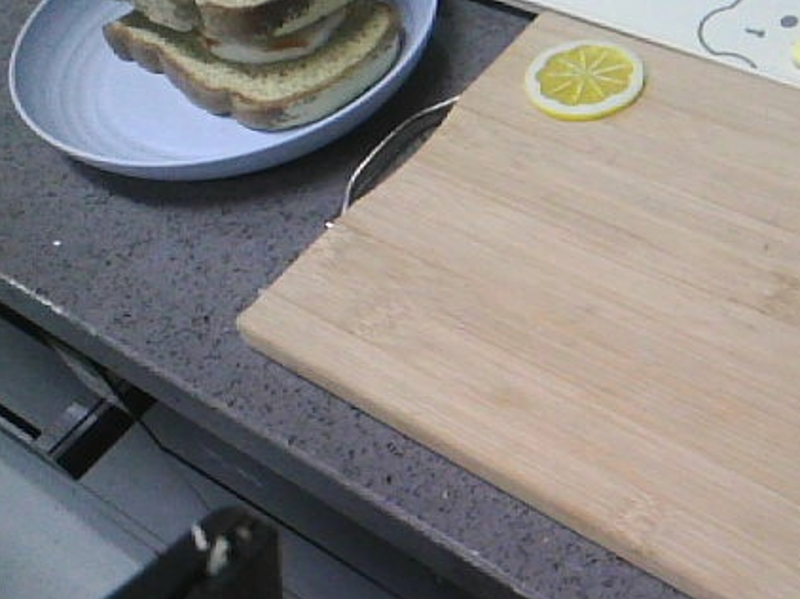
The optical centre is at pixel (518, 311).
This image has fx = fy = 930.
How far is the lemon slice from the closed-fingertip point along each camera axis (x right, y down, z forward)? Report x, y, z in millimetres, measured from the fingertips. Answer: 28, -145, 339
